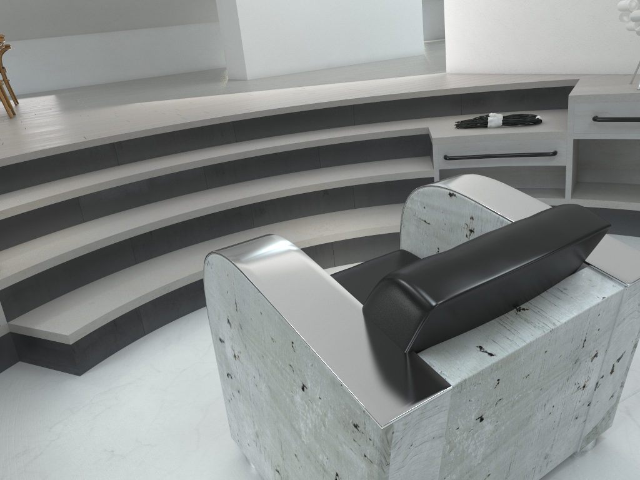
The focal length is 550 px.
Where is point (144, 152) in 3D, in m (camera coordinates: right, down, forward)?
(-1.03, -0.41, 3.24)

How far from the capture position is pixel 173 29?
10936 mm

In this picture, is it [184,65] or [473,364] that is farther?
[184,65]

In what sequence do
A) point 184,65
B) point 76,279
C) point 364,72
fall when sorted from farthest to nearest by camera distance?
point 184,65, point 364,72, point 76,279

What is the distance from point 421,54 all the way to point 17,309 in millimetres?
6696

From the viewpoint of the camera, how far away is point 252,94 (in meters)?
4.71

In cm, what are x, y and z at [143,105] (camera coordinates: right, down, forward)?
(-154, -103, 484)

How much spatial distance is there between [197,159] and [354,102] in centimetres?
111

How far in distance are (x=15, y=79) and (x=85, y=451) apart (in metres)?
10.0

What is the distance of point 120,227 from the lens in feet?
8.55

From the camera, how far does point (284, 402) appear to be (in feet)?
3.78

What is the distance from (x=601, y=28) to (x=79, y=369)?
329cm

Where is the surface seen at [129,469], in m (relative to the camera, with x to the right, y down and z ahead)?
(-0.54, 0.69, 1.56)

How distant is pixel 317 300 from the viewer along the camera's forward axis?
1.08 meters

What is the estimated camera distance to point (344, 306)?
107 cm

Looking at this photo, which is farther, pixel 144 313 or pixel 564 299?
pixel 144 313

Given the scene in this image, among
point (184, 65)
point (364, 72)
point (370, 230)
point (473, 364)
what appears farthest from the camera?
point (184, 65)

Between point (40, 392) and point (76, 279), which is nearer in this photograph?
point (40, 392)

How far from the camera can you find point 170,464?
156cm

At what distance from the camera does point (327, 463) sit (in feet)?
3.42

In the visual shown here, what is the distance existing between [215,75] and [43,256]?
686 cm

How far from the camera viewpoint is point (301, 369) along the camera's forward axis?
1027 mm

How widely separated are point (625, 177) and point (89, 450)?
9.23 ft
